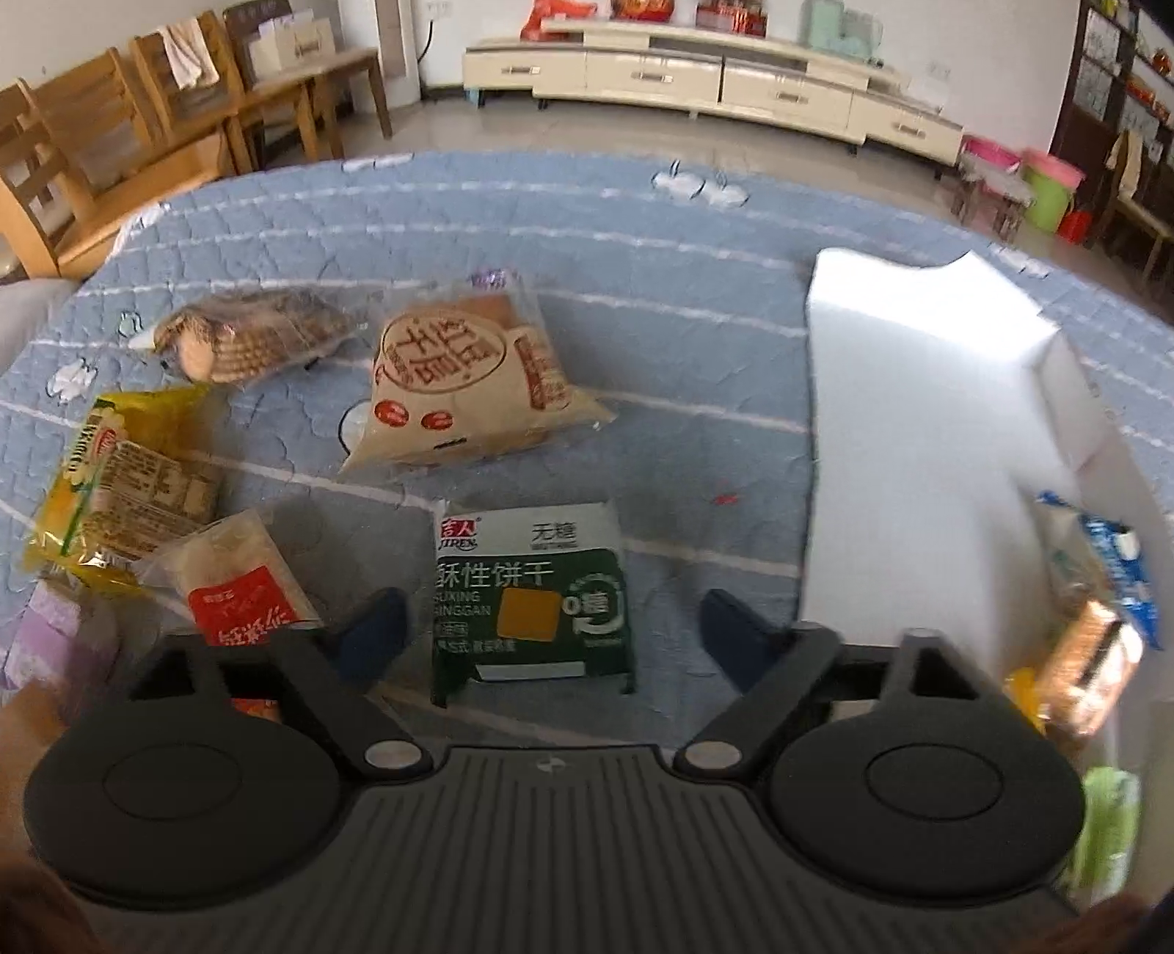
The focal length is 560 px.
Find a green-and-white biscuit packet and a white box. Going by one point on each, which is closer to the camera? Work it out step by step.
Green-and-white biscuit packet: pixel (533, 599), depth ≈ 14.1 cm
White box: pixel (925, 368), depth ≈ 22.6 cm
Compare the depths: 14.1 < 22.6
Closer to the camera: green-and-white biscuit packet
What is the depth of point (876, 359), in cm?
23.0
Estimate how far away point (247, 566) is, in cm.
14.4
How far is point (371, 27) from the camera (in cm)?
177.5
